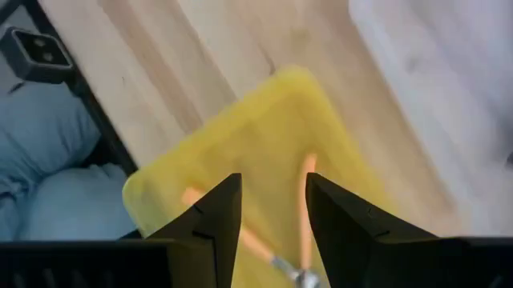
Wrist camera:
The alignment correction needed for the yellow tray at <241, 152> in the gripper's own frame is 2.4 centimetres to the left and 4.5 centimetres down.
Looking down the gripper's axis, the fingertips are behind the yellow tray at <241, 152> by 14.3 centimetres.
